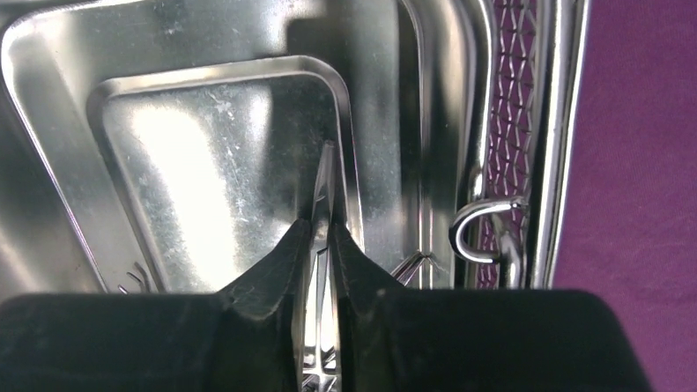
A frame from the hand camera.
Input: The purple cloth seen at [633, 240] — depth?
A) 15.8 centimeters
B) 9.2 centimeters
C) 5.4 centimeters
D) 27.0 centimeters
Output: A
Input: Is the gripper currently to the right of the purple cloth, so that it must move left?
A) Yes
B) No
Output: B
